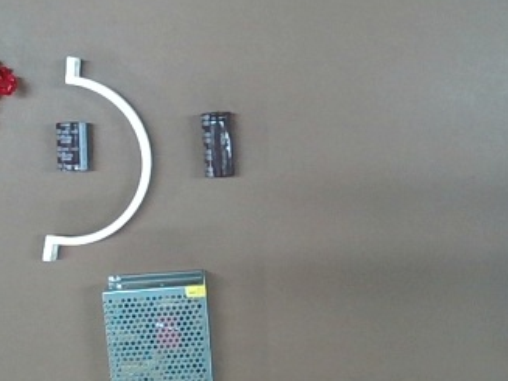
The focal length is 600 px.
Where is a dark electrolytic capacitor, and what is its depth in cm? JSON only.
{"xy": [218, 142], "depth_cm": 57.5}
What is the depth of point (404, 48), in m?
0.58
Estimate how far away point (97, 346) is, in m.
0.62
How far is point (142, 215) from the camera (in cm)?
60.3
